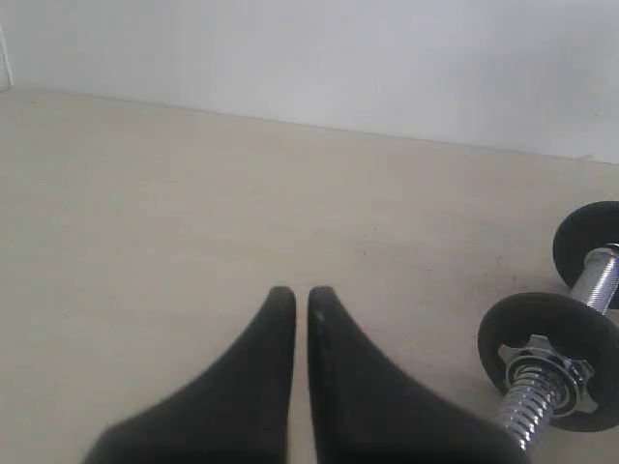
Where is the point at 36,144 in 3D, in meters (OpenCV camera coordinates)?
(-0.309, -0.075, 0.548)

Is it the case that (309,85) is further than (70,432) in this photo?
Yes

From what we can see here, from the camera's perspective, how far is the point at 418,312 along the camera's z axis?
383mm

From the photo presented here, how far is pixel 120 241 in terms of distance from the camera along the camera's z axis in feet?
1.38

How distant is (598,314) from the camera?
26.8 cm

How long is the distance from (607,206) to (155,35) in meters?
0.55

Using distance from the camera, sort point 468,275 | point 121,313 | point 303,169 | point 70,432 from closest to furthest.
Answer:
1. point 70,432
2. point 121,313
3. point 468,275
4. point 303,169

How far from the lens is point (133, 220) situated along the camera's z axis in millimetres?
448

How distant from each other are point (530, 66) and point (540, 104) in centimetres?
5.5

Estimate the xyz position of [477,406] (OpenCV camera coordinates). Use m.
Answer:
(0.112, 0.129, 0.316)

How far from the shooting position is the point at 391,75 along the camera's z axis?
61.8cm

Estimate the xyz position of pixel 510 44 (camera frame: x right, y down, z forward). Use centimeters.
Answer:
(24.3, -19.8, 57.5)

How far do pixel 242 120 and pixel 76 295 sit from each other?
36.7 cm

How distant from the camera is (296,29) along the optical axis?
23.57 inches

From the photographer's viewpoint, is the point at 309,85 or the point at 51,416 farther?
the point at 309,85

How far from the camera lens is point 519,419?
25.2 cm

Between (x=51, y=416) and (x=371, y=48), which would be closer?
(x=51, y=416)

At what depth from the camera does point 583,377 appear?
10.33 inches

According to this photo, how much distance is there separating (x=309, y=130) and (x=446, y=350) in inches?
15.32

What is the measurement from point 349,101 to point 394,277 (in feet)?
1.02

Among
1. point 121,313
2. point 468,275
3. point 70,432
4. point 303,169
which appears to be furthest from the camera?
point 303,169

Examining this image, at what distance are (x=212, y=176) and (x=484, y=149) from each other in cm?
37.6

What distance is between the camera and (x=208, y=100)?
26.32 inches
